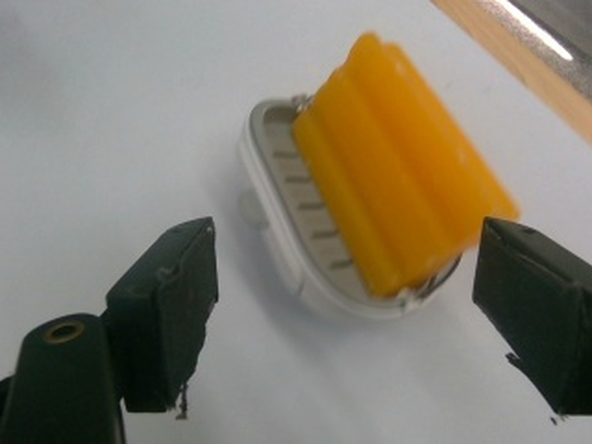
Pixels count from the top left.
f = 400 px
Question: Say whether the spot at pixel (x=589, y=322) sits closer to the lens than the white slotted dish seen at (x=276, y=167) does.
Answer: Yep.

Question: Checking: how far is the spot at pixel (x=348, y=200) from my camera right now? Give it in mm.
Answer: 192

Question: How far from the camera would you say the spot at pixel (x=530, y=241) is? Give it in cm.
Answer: 8.2

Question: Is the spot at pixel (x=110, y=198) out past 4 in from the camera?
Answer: Yep.

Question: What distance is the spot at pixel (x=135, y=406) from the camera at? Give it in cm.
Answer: 7.1

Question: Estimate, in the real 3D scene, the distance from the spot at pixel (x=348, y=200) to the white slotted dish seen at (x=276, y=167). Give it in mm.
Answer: 44

